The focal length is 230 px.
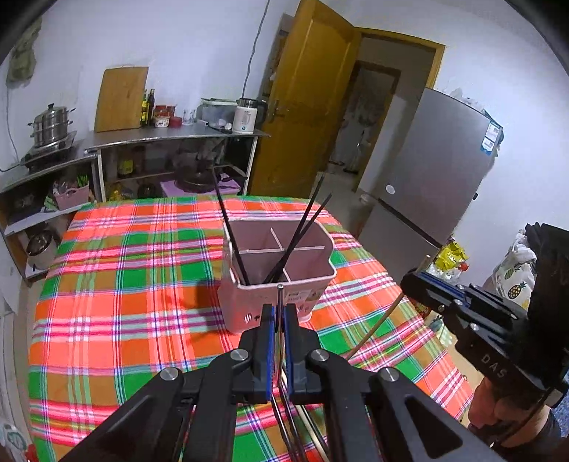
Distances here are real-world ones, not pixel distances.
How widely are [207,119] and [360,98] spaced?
289.7 cm

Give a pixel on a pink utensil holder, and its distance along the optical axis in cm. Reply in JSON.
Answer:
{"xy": [254, 309], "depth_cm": 28.8}

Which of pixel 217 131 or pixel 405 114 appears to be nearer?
pixel 217 131

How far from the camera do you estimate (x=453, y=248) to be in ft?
3.777

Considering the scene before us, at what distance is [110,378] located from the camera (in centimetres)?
17.9

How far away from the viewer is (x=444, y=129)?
875 mm

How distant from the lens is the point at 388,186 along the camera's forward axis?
1216mm

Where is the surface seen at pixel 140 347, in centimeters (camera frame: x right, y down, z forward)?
(-19.9, 15.5, 23.3)

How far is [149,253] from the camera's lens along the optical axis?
0.370m

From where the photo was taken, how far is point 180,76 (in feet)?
3.881

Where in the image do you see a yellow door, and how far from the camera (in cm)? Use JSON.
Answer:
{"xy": [309, 116], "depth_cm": 175.1}

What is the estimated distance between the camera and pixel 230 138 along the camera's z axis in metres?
1.699

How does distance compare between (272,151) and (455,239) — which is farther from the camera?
(272,151)

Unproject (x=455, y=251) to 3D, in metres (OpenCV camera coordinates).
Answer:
(1.100, 0.104, 1.140)

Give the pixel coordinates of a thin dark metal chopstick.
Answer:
(280, 299)

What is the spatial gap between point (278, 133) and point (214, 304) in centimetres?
159.1

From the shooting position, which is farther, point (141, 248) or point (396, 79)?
point (396, 79)

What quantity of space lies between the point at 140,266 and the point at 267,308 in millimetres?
340

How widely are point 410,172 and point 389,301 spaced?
0.945 meters

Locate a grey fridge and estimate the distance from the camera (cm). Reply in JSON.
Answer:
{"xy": [430, 186], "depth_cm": 101.9}

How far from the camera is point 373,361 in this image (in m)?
0.315
